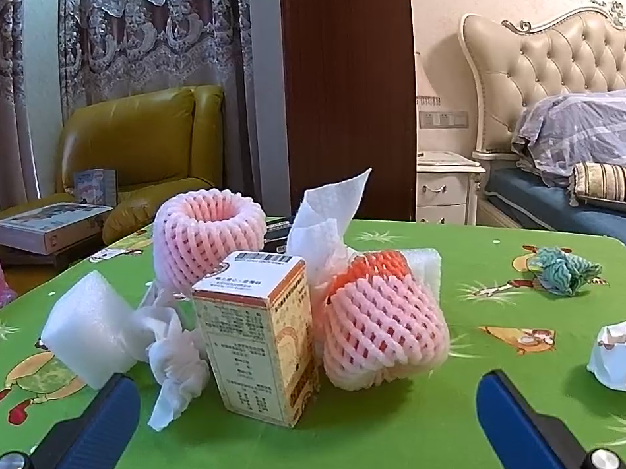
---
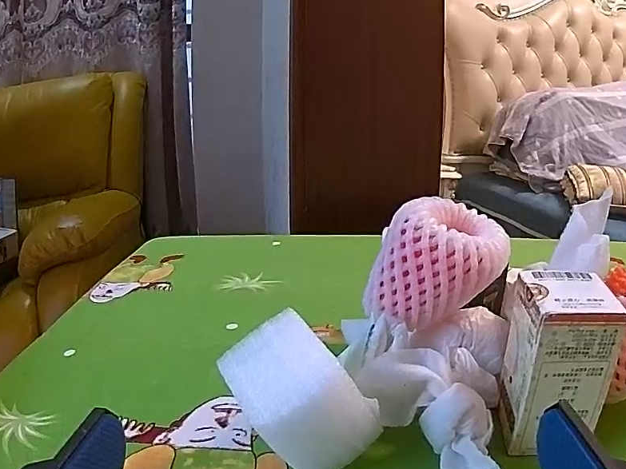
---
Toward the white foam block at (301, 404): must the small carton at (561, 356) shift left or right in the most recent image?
Left

